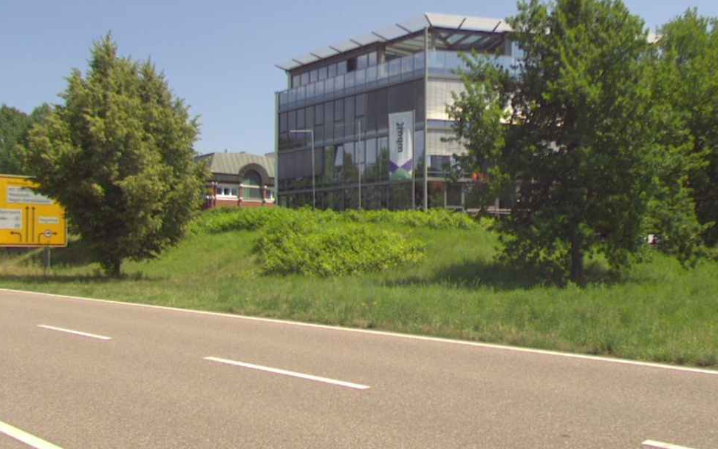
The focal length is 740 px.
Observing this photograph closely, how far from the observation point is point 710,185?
34650 millimetres

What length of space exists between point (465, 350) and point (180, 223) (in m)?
22.5

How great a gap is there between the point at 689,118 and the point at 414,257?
486 inches

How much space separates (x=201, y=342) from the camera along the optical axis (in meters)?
11.6

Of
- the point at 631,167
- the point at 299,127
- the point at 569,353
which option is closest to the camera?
the point at 569,353

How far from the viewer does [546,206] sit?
77.2 ft

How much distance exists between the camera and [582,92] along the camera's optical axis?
69.2 ft

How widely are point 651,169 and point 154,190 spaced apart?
18.3 metres

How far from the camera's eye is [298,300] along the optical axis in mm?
18146

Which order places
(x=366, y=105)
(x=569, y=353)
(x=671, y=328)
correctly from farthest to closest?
1. (x=366, y=105)
2. (x=671, y=328)
3. (x=569, y=353)

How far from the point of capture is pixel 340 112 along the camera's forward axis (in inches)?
2156

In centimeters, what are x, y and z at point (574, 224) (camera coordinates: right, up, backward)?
(643, 0, -2174)

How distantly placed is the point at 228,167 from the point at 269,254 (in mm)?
39092

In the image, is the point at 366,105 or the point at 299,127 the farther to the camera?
the point at 299,127

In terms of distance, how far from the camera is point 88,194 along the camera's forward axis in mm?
29153

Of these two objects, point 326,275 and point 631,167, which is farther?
point 326,275

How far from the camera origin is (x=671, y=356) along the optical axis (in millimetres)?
8624

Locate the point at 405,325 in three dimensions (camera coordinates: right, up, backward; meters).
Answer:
(0.79, -1.65, -12.43)

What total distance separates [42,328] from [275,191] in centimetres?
6124

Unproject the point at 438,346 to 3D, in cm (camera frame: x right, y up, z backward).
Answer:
(113, -167, -1033)

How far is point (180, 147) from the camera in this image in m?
31.3

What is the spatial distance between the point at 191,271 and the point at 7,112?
33.6m

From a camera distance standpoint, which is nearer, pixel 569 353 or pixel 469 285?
pixel 569 353
